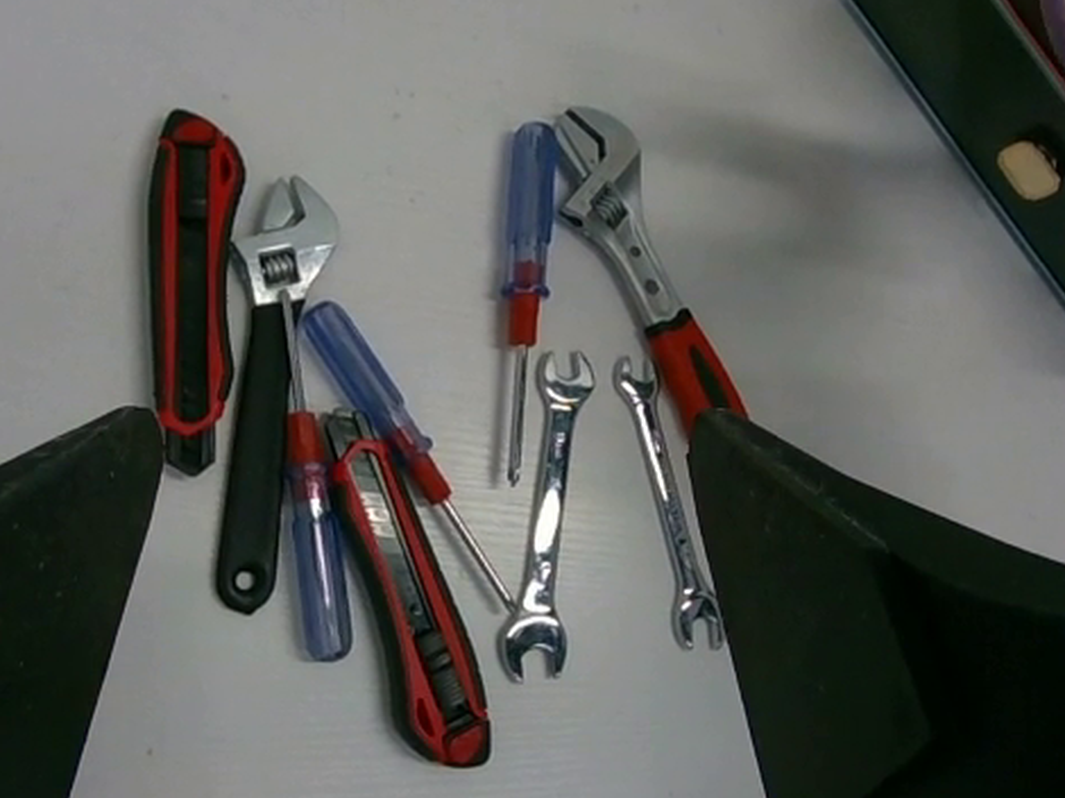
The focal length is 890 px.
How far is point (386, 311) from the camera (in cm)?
41.4
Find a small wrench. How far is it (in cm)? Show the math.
Location: (694, 601)
Opposite edges: (639, 379), (696, 621)
Size in pixels = sqrt((696 - 639)**2 + (621 - 379)**2) = 249 px
Real size ~ 12.2 cm
Depth = focal length * real size / size in pixels = 890 * 12.2 / 249 = 43.6 cm
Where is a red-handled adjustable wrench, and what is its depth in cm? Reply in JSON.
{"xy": [599, 148], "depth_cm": 46.6}
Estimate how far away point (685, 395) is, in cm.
45.0
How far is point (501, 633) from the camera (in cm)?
39.4
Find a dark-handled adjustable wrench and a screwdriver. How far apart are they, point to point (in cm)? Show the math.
Dark-handled adjustable wrench: at (293, 248), depth ~ 39.4 cm
Screwdriver: at (533, 141), depth ~ 45.0 cm
Offset in the image plane ~ 12.6 cm
Depth offset = 45.0 - 39.4 = 5.6 cm
Total distance = sqrt(offset in the image plane**2 + depth offset**2) = sqrt(12.6**2 + 5.6**2) = 13.8 cm
